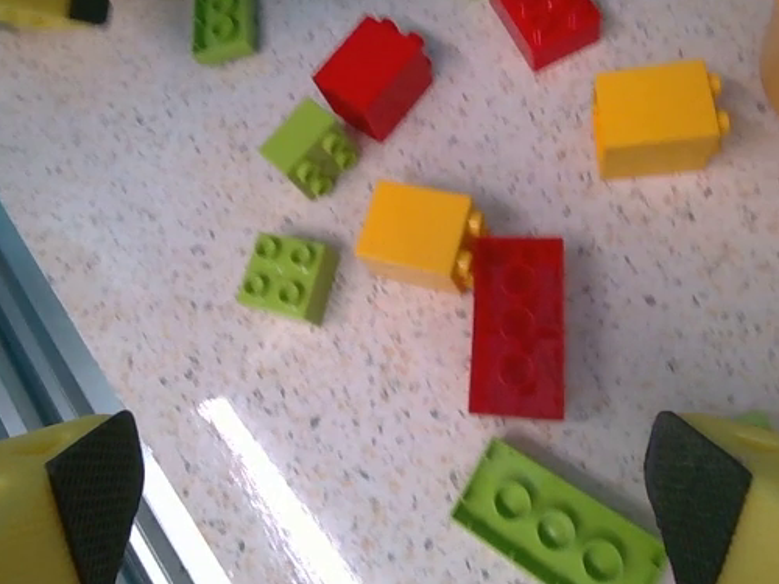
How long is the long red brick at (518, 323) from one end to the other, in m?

0.063 m

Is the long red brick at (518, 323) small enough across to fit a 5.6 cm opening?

yes

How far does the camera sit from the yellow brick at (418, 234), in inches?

8.9 in

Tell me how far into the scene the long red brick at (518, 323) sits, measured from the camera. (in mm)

214 mm

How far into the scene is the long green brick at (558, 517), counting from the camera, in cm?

19.9 cm

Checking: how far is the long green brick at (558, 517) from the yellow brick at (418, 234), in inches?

4.2 in

